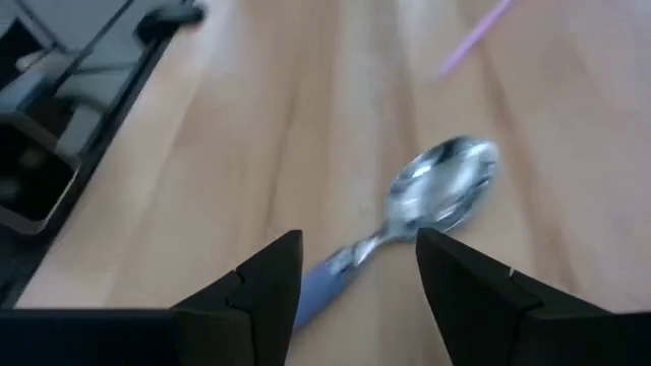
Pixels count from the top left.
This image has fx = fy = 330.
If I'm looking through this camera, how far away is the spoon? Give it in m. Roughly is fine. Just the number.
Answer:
0.14
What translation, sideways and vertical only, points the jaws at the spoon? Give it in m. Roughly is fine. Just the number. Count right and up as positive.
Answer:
[+0.04, +0.01]
